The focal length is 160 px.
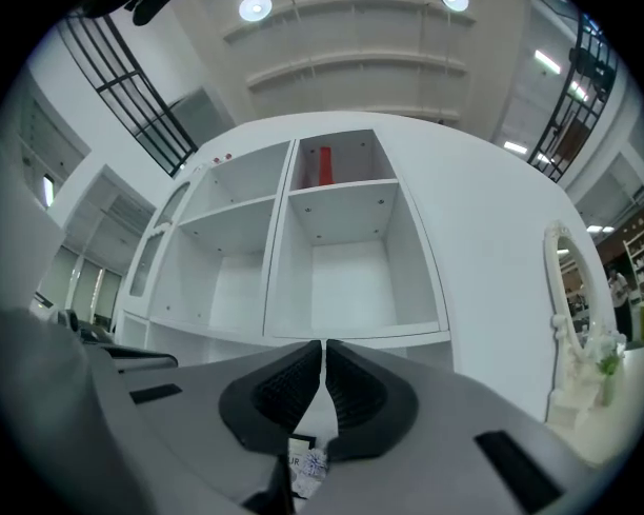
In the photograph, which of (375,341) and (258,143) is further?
(258,143)

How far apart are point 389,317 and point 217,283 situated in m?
0.661

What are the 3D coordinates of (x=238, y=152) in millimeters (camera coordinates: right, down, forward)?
(-770, -971, 1230)

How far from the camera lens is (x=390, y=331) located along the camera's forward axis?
0.204 m

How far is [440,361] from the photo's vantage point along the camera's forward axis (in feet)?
0.645

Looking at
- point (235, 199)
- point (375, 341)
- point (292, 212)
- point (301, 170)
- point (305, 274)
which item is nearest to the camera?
point (375, 341)

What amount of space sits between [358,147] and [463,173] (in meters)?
0.623

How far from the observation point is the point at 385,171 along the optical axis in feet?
1.315

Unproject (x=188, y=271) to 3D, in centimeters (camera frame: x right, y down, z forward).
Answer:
(-47.3, 4.7, 47.5)

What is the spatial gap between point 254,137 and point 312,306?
68.63 inches

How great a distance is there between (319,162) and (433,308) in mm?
611

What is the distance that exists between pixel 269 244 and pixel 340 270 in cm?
27.2

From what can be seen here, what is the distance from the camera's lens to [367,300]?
1.501 feet

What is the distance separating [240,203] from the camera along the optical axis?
0.393 meters

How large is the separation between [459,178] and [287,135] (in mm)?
1282

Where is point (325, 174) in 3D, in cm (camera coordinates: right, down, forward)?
(1.0, -23.6, 42.5)

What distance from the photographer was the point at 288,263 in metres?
0.337

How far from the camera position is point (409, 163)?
70.9cm

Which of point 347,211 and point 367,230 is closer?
point 347,211

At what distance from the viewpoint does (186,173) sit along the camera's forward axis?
1.441m

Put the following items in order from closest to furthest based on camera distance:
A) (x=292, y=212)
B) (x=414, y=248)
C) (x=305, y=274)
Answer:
(x=414, y=248)
(x=292, y=212)
(x=305, y=274)

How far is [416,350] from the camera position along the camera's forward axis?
0.998 ft

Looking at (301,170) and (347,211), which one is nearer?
(347,211)
